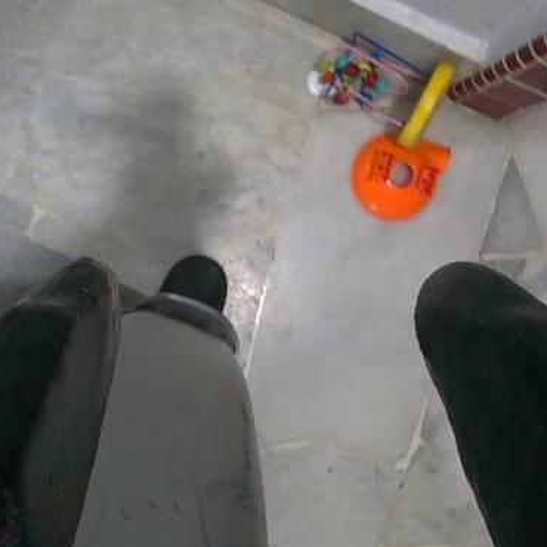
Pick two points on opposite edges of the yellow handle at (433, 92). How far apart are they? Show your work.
True size ≈ 8.4 cm
Opposite edges: (404, 147), (450, 61)
Size in pixels = sqrt((450 - 404)^2 + (147 - 61)^2) = 98 px
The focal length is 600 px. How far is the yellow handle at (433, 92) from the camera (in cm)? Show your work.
Depth = focal length * true size / size in pixels = 600 * 8.4 / 98 = 51.4 cm
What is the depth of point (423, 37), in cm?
52.9
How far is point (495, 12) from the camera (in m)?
0.472
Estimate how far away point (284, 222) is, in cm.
62.6
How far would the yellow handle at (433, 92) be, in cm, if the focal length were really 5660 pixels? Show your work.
Depth = focal length * true size / size in pixels = 5660 * 8.4 / 98 = 485.1 cm
